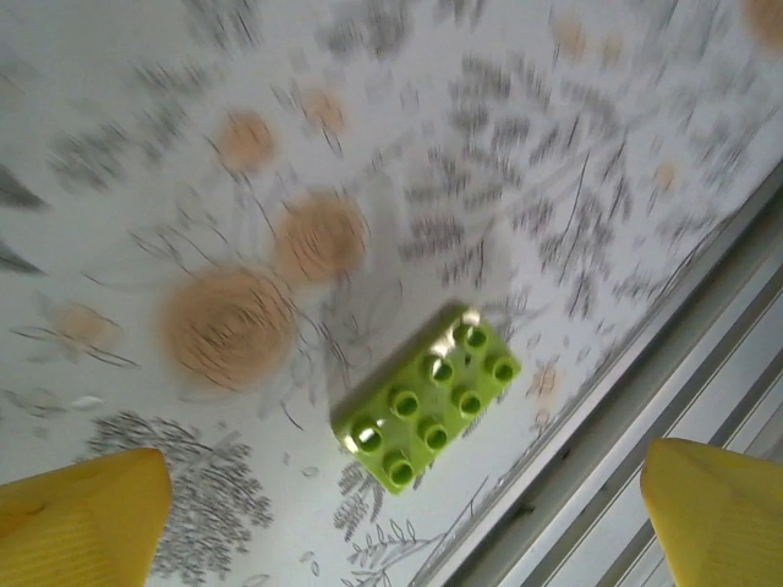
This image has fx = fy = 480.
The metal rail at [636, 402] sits 14.2 centimeters from the gripper's fingertips.
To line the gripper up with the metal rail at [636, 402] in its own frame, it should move 9.8 centimeters right and 5.4 centimeters down.
